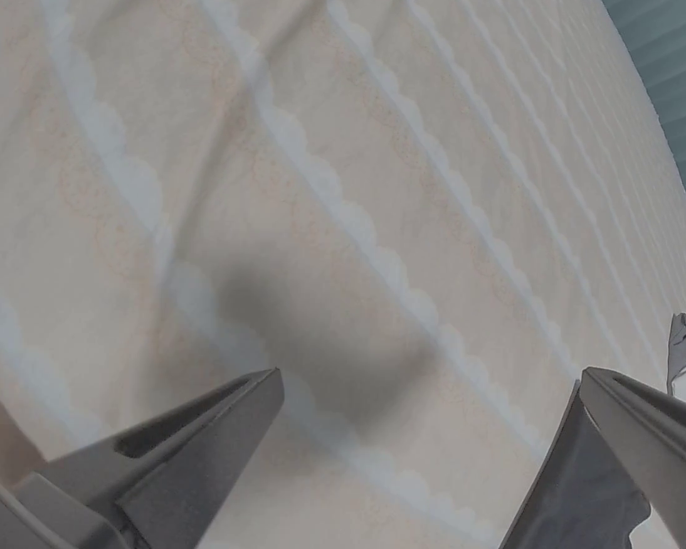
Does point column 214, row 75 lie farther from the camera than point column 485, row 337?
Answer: Nope
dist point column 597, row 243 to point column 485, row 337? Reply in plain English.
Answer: The distance from point column 597, row 243 to point column 485, row 337 is 21.5 centimetres.
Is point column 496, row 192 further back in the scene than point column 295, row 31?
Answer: Yep
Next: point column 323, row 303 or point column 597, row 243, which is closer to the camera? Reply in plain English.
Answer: When point column 323, row 303 and point column 597, row 243 are compared by distance to the camera, the closer is point column 323, row 303.
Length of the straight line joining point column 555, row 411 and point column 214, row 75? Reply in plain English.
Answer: The direct distance between point column 555, row 411 and point column 214, row 75 works out to 31.8 centimetres.
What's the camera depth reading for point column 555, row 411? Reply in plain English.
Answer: The camera is separated from point column 555, row 411 by 22.1 centimetres.
